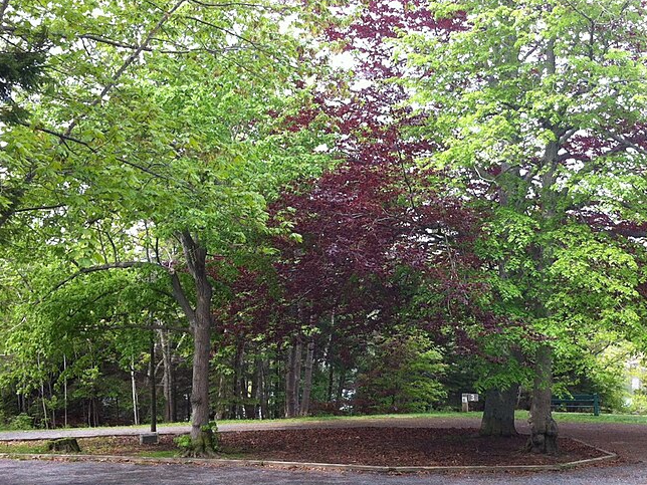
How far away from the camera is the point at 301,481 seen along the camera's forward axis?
1102 centimetres

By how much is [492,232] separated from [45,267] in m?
9.22

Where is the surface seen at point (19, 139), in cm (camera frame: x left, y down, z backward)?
(248, -85, -565)

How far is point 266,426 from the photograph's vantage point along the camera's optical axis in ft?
68.8

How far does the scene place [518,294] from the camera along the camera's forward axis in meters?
12.6

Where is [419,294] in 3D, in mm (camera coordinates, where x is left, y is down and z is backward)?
(-1857, 1011, -13478)

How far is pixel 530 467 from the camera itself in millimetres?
12605

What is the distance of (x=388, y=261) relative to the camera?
1279 cm

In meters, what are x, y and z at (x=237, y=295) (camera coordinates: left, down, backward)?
(1.90, 1.18, -15.35)

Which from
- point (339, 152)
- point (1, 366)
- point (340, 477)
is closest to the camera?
point (340, 477)

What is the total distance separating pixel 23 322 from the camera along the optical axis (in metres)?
14.9

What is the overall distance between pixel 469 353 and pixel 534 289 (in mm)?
1749

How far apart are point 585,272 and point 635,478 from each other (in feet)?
11.5

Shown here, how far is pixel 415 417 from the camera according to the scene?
2409 centimetres

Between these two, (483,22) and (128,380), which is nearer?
(483,22)

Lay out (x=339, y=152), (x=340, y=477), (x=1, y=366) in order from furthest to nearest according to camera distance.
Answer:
(x=1, y=366)
(x=339, y=152)
(x=340, y=477)

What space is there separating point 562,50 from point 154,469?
10698 millimetres

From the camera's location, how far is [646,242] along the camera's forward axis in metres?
14.1

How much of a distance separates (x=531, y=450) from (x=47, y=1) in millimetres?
12203

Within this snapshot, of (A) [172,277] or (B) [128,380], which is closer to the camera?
(A) [172,277]

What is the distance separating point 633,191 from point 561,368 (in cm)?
443

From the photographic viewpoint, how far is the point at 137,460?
13.5 m
